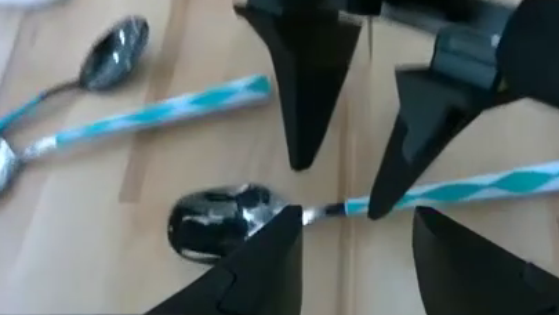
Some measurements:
What is the distance between the camera and the spot at <358, 64>? (Unit: centimetres) Roughly is fine. Number only.
Answer: 26
Give me the depth of the spot at <358, 206>. (Unit: centimetres) Roughly is fine. Number only.
Answer: 21
Which is farther from the spot the photo was taken from, the spot at <31, 165> or the spot at <383, 13>?
Answer: spot at <31, 165>
